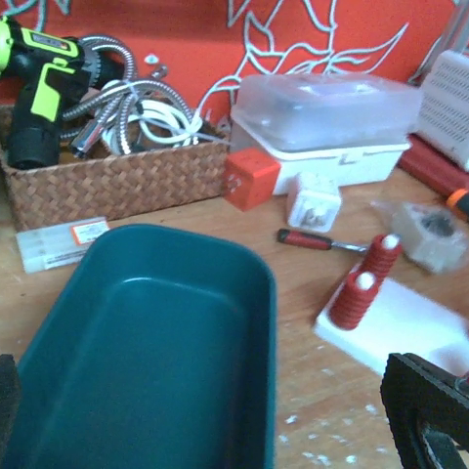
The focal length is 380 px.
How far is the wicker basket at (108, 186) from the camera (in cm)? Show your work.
Actual span: about 23.1 cm
Opposite edges: (1, 166), (198, 200)
Span in the image = sqrt((198 - 1)^2 + (200 - 166)^2) = 200 px
Distance from the camera = focal length * actual span / span in the image = 380 * 23.1 / 200 = 43.9 cm
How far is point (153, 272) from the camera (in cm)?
38.7
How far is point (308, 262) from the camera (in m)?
0.46
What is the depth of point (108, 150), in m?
0.43
